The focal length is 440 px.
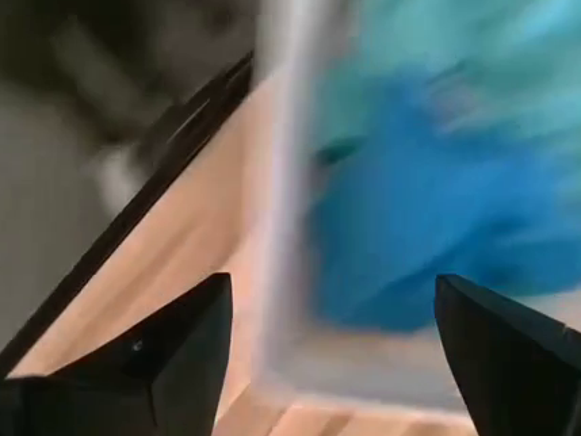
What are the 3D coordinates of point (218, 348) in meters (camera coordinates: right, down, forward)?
(-0.015, 0.027, 0.091)

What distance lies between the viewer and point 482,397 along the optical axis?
0.280 ft

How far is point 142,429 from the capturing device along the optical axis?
0.058 meters

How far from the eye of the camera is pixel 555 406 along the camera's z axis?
0.064m

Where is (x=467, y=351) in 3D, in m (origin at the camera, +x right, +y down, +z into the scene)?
(0.037, 0.028, 0.090)

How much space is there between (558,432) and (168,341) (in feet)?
0.199

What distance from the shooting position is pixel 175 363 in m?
0.067

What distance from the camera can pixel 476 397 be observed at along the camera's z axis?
88mm

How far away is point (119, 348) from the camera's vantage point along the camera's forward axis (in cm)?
6.7

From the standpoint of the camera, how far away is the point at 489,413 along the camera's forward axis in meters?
0.083

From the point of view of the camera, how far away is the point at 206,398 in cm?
8.5

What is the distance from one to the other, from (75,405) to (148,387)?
1.7cm

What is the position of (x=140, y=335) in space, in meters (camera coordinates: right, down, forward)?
(-0.024, 0.019, 0.072)

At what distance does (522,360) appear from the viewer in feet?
0.236

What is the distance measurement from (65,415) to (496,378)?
7.1 cm
